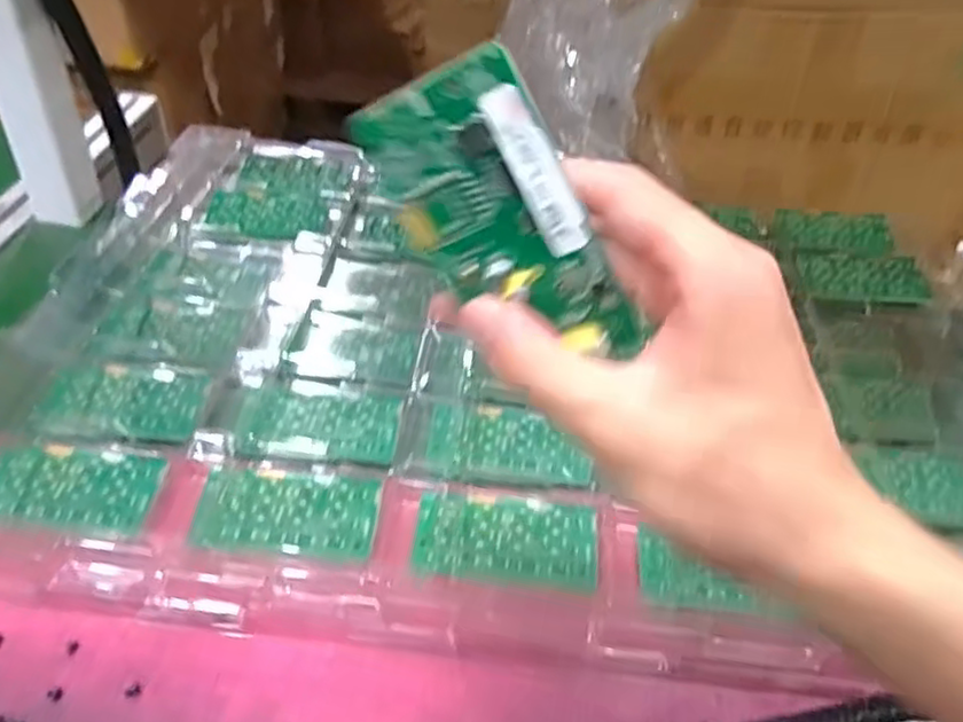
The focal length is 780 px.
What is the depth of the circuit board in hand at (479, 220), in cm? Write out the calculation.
Edge pixels: (459, 56), (625, 360)
Physical span ≈ 10.0 cm
Span in pixels = √((625 - 459)² + (360 - 56)²) = 346 px
Depth = focal length × physical span / span in pixels = 780 × 10.0 / 346 = 22.5 cm
